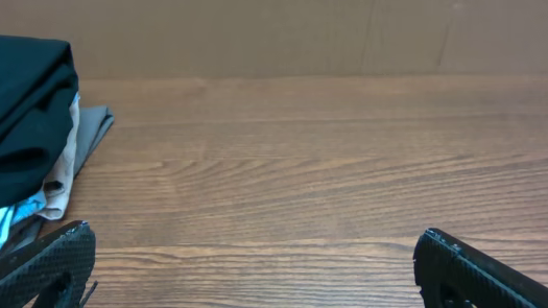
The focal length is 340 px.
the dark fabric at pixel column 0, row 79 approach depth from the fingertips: 23 centimetres
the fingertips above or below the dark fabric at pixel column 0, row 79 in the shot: below
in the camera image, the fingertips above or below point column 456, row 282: above
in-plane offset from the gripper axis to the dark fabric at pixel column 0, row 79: 24 centimetres to the left, 3 centimetres down
